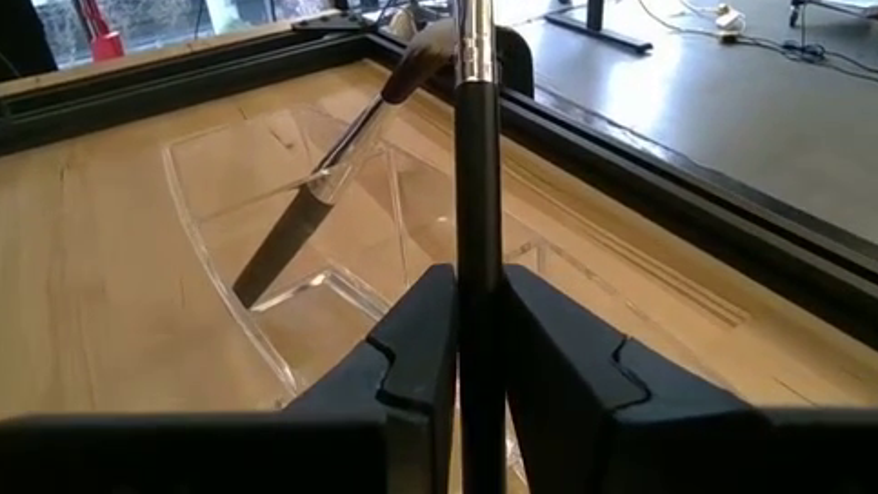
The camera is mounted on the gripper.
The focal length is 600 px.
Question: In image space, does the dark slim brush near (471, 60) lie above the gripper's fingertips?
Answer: Yes.

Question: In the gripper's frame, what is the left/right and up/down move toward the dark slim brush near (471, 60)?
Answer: Left: 0.3 centimetres, then up: 4.0 centimetres.

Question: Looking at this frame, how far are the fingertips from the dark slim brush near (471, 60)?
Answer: Around 4.1 centimetres.

